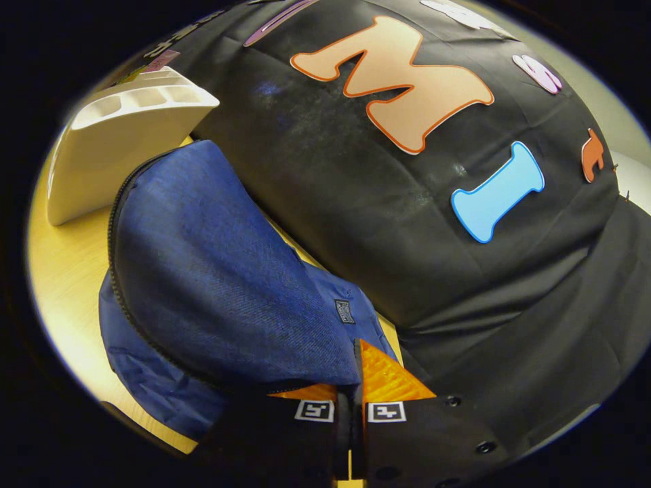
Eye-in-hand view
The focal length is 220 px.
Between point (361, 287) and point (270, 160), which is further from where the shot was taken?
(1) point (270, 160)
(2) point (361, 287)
(2)
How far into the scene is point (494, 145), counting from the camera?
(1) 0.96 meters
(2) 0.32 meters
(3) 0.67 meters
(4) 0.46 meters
(2)
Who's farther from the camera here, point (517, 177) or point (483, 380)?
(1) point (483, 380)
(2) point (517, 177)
(1)
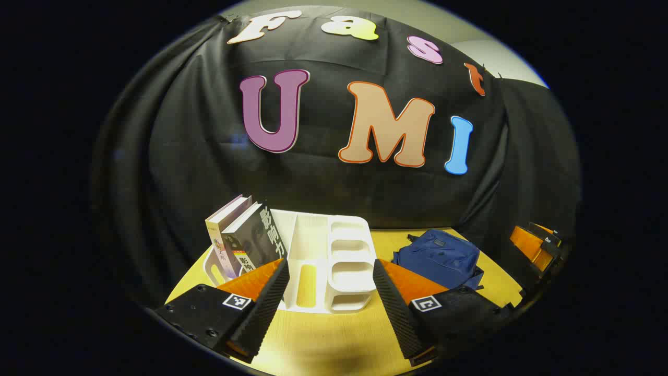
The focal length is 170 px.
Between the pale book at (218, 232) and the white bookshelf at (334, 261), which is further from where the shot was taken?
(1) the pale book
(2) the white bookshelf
(2)
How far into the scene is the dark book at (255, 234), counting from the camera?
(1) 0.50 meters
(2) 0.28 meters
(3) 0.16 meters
(2)
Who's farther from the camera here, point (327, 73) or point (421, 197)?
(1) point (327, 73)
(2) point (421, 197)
(2)
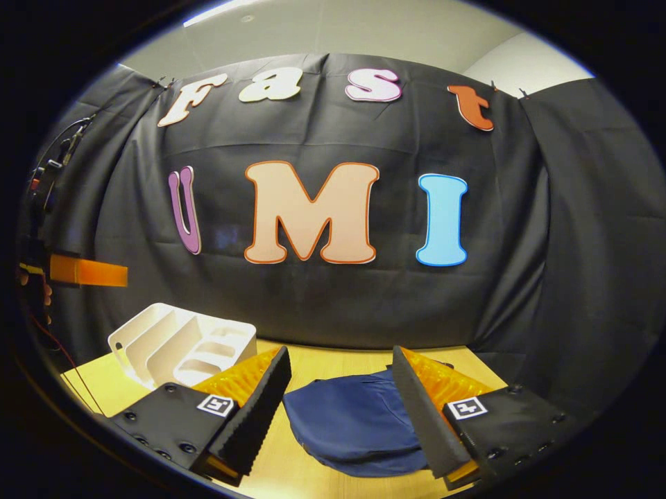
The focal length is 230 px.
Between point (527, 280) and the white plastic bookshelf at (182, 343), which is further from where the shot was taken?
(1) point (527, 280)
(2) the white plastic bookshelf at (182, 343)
(1)
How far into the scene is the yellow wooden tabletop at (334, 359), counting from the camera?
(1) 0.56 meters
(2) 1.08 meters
(1)
